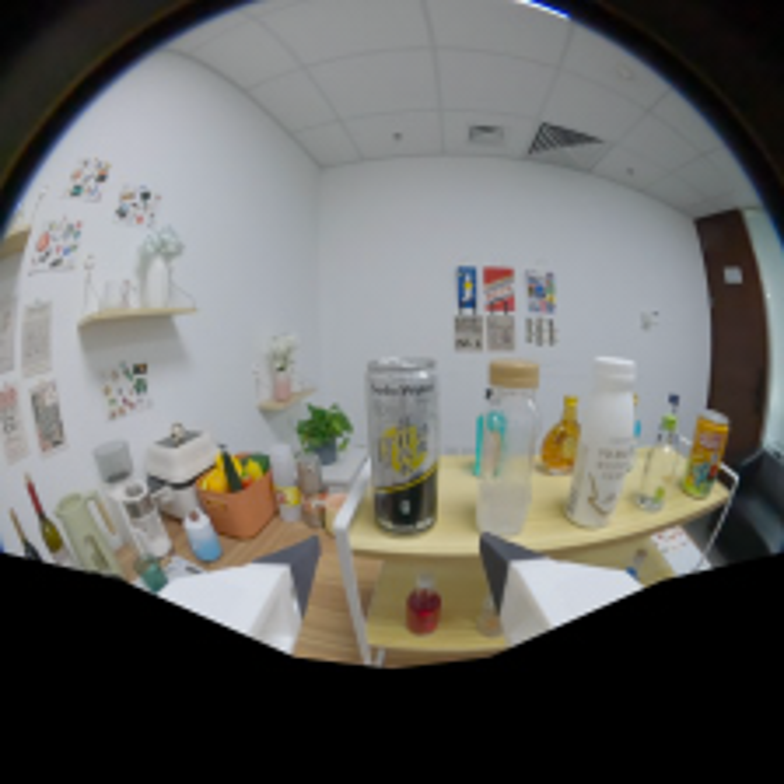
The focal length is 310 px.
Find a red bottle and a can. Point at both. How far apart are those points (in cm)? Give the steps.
Red bottle: at (421, 607), depth ≈ 26.7 cm
Can: at (400, 393), depth ≈ 20.8 cm
Gap in the image plane ≈ 22.9 cm
Depth gap = 26.7 - 20.8 = 5.9 cm
Total distance = √(gap in the image plane² + depth gap²) = √(22.9² + 5.9²) = 23.6 cm
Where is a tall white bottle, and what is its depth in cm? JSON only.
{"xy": [607, 449], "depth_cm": 19.6}
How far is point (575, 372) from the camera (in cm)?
187.1
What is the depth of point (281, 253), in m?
1.496
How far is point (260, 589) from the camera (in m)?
0.072
